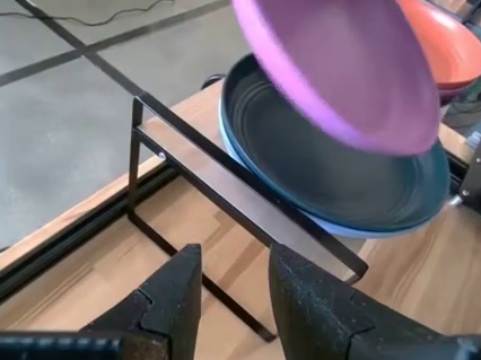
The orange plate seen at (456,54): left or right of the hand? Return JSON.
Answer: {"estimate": "right"}
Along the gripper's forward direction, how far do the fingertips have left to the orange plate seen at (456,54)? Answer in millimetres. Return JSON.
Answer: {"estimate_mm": 328}
